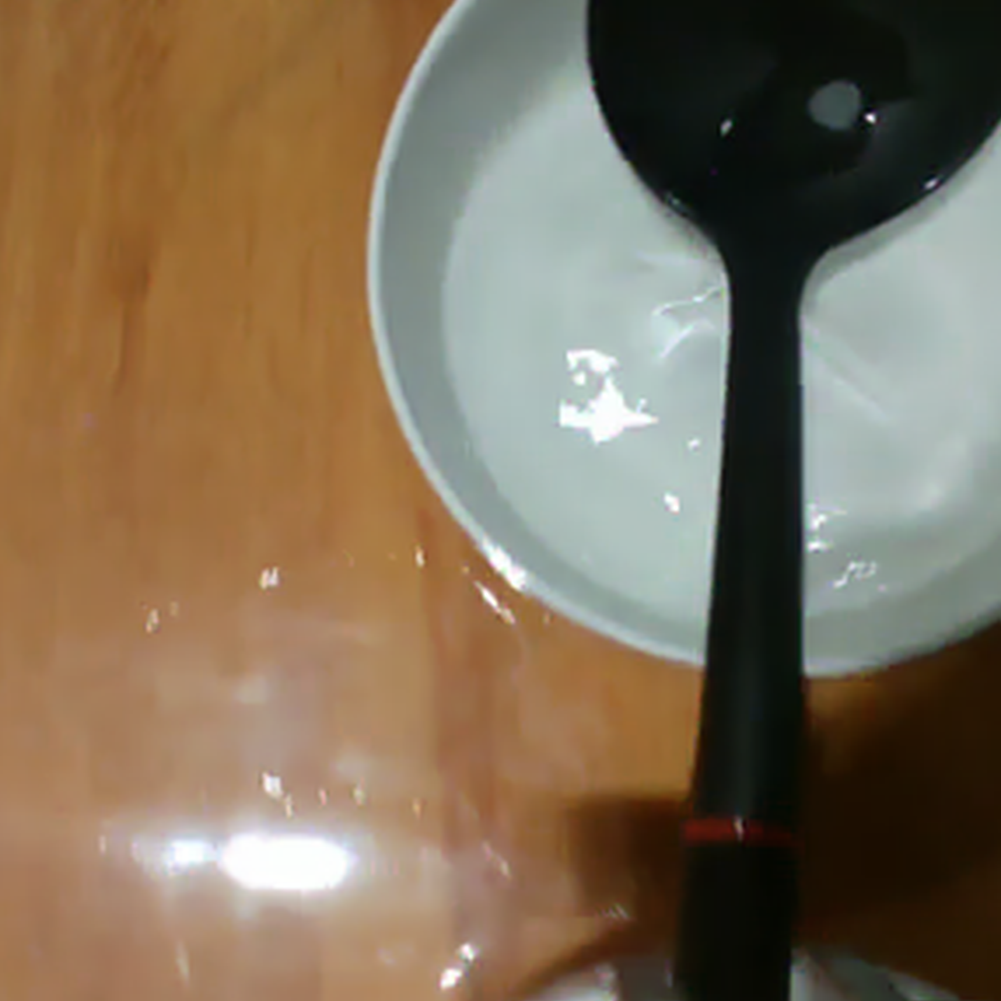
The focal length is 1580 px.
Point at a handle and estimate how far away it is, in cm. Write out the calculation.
Pixel: (740, 834)
Edge pixels: (707, 671), (804, 678)
Size in pixels = sqrt((804 - 707)^2 + (678 - 671)^2) = 97 px
Real size ≈ 1.9 cm
Distance from the camera = focal length * real size / size in pixels = 1580 * 1.9 / 97 = 30.9 cm
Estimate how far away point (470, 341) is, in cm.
38.7
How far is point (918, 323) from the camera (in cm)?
39.7
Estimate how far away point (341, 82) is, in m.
0.424
